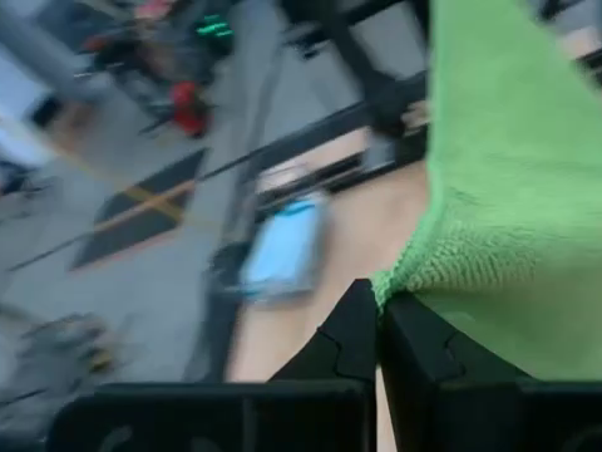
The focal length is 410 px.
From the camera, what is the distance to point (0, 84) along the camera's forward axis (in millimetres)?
5087

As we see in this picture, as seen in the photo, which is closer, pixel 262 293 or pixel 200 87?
pixel 262 293

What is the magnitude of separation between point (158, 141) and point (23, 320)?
2127 millimetres

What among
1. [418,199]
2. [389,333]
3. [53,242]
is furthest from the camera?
[53,242]

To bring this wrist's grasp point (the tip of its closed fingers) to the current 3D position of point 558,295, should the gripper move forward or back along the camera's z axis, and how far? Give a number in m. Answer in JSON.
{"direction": "forward", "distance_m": 0.024}

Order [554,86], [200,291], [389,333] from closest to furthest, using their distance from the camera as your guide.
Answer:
[389,333]
[554,86]
[200,291]

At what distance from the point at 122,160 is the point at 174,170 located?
1.340 metres

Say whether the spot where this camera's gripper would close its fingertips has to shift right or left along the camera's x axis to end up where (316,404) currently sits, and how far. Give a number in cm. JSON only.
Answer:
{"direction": "left", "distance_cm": 1.9}

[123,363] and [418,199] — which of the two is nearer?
[418,199]

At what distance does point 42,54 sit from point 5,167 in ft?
4.644

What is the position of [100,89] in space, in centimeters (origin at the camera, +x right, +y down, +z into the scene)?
(-267.4, -183.1, 570.3)

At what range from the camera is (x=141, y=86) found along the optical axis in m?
4.305

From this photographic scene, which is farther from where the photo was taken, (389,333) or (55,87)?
(55,87)

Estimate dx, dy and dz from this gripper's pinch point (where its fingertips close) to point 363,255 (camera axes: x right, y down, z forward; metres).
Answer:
(0.087, 0.030, 0.579)

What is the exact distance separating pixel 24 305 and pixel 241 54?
3.250 m

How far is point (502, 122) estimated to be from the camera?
0.153m

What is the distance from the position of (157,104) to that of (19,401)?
295.9 centimetres

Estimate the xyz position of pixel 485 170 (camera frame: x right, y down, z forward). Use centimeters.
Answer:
(7.0, -2.1, 14.8)

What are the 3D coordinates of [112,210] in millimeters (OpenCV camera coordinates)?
(-1764, -147, 3981)

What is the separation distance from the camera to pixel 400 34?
271.3 centimetres

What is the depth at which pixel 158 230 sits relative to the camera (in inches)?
125.56

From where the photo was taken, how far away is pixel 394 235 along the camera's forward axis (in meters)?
0.673

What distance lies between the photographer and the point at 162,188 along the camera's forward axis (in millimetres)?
3609

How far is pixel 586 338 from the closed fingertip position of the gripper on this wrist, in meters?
0.088

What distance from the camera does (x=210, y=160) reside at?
11.224 ft

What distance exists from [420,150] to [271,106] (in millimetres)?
2810

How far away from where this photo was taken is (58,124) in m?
5.516
